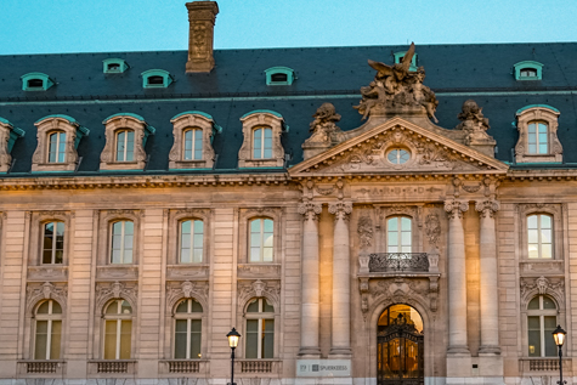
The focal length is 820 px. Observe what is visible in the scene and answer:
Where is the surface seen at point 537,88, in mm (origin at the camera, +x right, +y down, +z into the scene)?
(13608, -5760, 44274)

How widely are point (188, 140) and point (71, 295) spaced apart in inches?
397

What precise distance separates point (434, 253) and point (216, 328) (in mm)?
11705

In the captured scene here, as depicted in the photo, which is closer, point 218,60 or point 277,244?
point 277,244

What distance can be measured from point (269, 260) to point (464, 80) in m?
15.4

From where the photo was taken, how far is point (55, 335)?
4446cm

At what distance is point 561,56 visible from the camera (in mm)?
47878

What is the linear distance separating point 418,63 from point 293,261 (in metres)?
14.7

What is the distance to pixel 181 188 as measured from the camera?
144ft

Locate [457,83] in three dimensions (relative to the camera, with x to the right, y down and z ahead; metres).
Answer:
(9.64, -6.25, 46.75)

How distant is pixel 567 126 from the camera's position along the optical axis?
4201 cm

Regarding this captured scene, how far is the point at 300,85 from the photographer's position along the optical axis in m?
48.1

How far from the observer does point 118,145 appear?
148 feet

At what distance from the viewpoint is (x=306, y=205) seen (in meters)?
41.7

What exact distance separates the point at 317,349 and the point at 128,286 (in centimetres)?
1078

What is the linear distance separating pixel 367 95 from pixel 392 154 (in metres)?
3.52

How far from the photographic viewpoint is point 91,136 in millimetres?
46570

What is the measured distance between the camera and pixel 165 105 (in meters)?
47.3

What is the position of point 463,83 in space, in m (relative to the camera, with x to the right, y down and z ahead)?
(9.98, -6.25, 46.67)

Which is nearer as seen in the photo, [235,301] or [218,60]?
[235,301]
